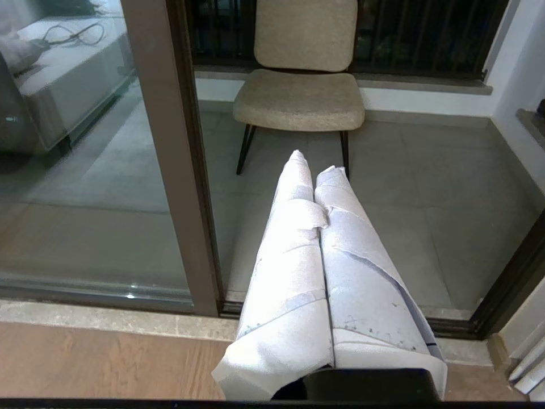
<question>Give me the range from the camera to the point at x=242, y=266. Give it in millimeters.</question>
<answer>It's about 1630mm away.</answer>
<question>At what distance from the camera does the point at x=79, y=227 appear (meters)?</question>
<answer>It's roughly 1.200m from the lens.</answer>
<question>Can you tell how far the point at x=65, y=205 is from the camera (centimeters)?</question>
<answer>Roughly 113.8cm from the viewpoint.</answer>
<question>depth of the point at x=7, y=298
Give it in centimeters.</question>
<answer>I'd estimate 143.0cm.</answer>
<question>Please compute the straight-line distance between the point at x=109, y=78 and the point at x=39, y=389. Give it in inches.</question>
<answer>Around 40.1in, point to point.</answer>
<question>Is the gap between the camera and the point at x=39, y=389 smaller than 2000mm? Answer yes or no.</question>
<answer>Yes.</answer>
